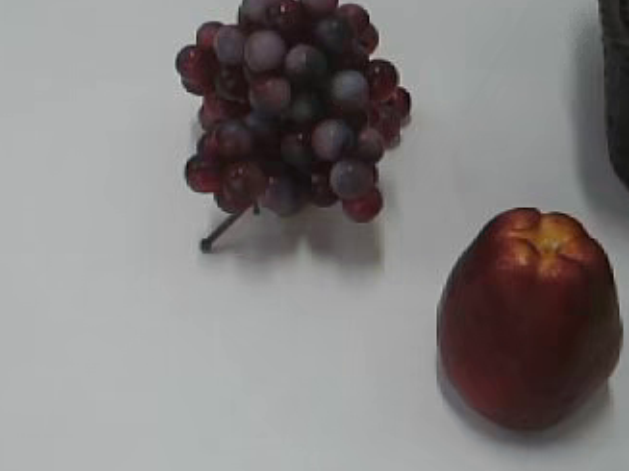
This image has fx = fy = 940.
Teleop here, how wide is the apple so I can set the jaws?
7.7 cm.
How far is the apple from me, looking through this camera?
34.0 cm.
